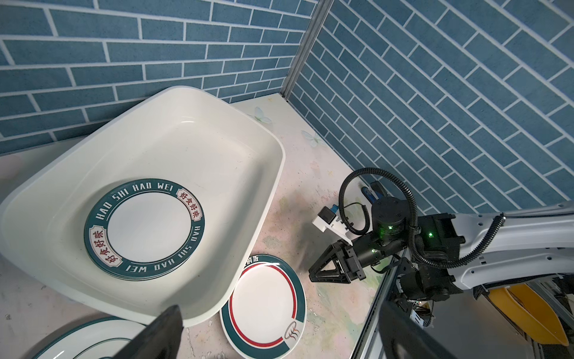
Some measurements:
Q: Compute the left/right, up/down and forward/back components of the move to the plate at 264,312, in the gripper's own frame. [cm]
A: Left: 2.7 cm, down: 28.5 cm, forward: 20.2 cm
